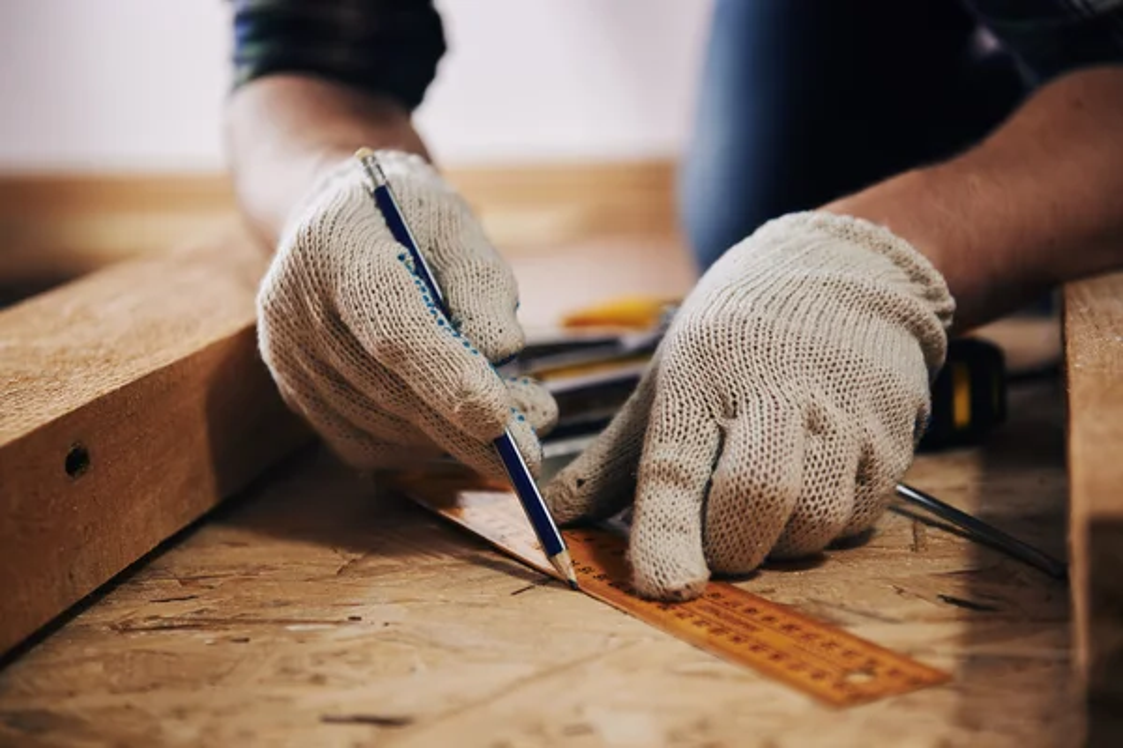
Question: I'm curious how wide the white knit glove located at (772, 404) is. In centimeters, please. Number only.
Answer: 9

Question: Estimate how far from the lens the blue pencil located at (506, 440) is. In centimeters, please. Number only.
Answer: 68

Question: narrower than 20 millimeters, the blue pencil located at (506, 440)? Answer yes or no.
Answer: yes

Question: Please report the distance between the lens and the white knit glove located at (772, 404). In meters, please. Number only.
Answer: 0.67

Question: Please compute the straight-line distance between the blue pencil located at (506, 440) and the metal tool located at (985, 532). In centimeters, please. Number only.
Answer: 17

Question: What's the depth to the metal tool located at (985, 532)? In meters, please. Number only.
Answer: 0.71

